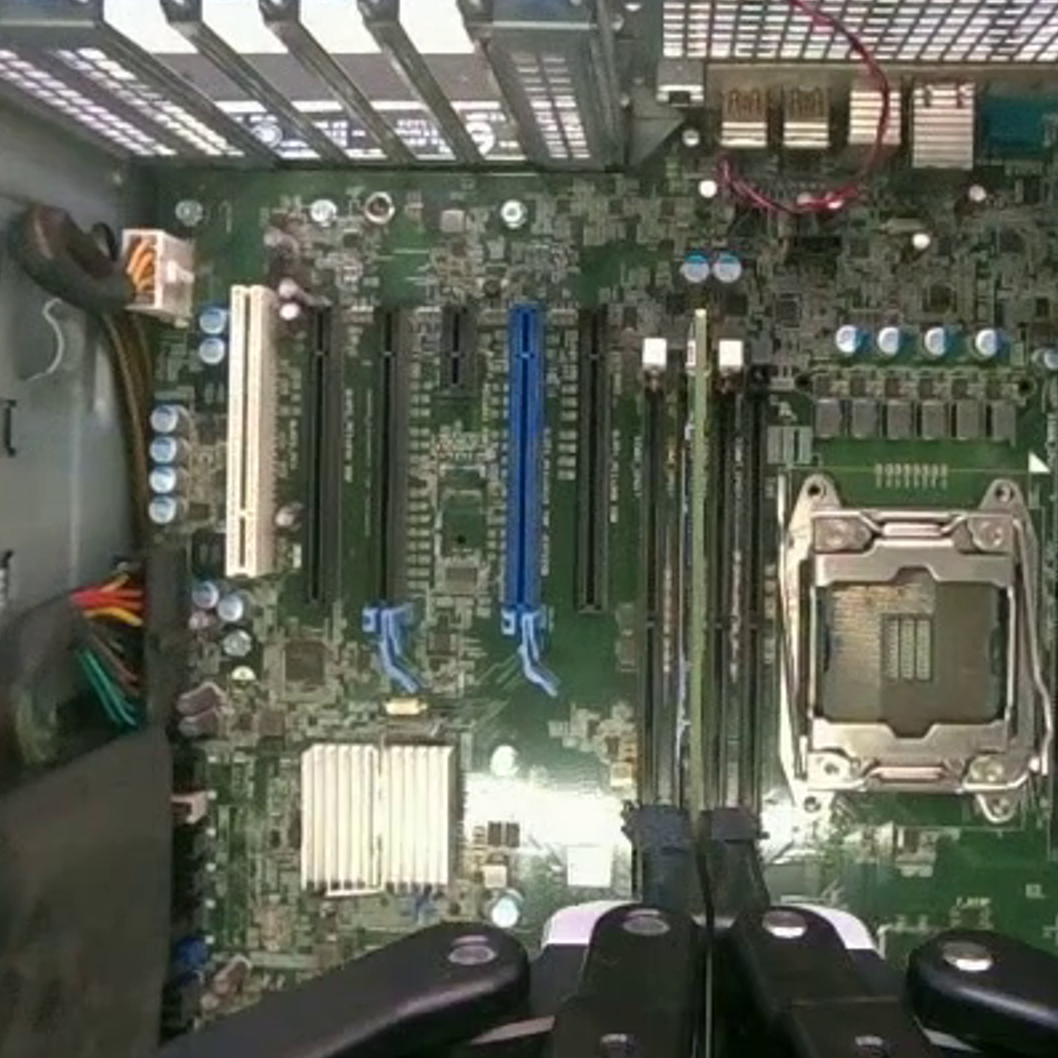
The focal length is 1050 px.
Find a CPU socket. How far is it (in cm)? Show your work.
Pixel: (912, 675)
Endpoints: (912, 790), (918, 511)
Apparent span = sqrt((918 - 912)^2 + (790 - 511)^2) = 279 px
Actual span: about 8.3 cm
Distance = focal length * actual span / apparent span = 1050 * 8.3 / 279 = 31.2 cm
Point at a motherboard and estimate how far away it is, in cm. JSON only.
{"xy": [592, 497], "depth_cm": 31.4}
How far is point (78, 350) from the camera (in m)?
0.285
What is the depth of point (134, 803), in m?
0.276
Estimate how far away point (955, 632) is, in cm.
31.3
